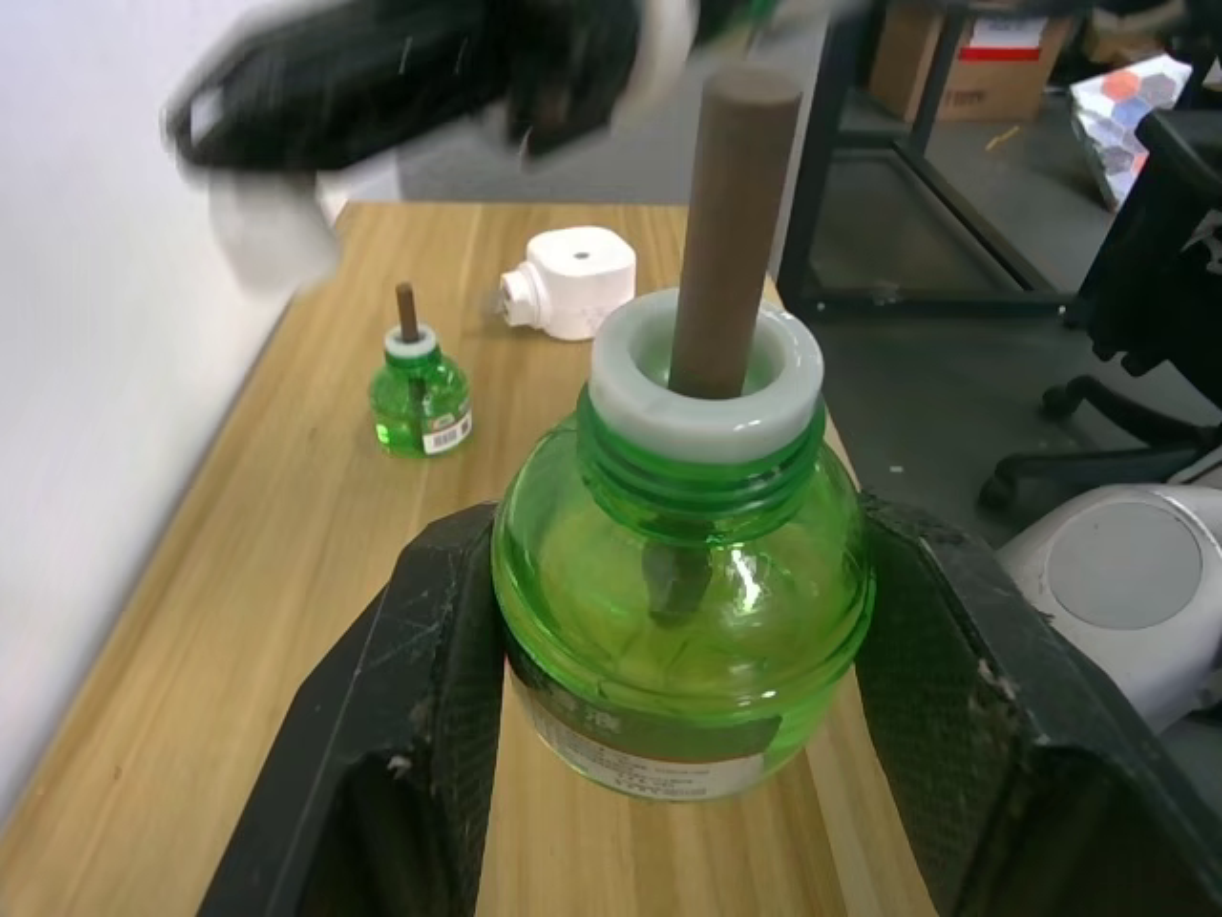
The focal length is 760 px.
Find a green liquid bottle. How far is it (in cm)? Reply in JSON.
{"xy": [684, 577], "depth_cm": 7.1}
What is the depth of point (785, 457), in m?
0.068
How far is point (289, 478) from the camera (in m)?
0.333
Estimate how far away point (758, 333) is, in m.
0.074
